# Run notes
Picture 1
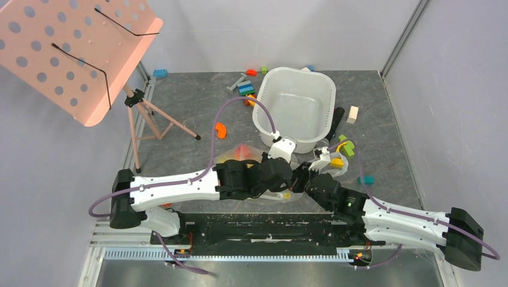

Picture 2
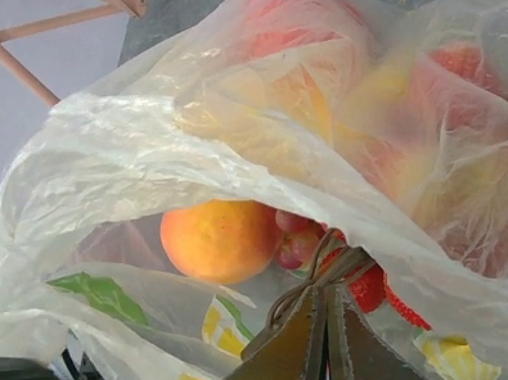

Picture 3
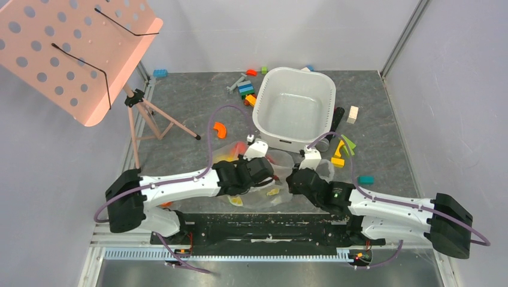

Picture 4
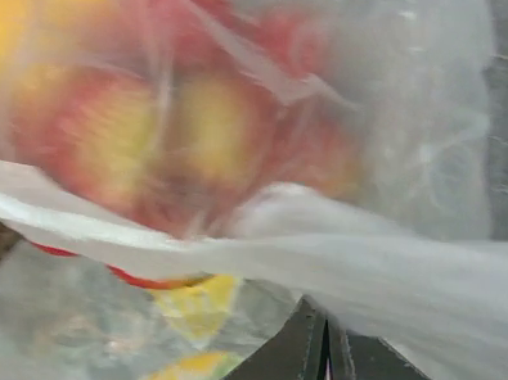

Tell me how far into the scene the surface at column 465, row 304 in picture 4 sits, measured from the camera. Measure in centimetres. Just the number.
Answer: 15.6
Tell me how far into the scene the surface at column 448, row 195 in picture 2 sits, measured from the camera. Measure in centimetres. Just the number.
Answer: 21.6
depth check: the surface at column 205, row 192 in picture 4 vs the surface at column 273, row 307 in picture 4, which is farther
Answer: surface at column 273, row 307 in picture 4
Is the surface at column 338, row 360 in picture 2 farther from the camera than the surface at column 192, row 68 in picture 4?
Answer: No.
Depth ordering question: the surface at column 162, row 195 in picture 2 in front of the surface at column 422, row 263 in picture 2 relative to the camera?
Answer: No.
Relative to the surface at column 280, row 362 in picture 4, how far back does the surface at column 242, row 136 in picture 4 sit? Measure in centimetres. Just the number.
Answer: 11.7
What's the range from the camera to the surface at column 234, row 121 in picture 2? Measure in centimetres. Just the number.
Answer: 18.8
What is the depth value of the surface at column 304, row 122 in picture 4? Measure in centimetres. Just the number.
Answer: 21.3
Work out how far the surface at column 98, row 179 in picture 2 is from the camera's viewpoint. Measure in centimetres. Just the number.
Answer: 20.1
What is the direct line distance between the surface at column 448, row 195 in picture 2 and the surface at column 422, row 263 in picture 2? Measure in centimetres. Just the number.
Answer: 7.0
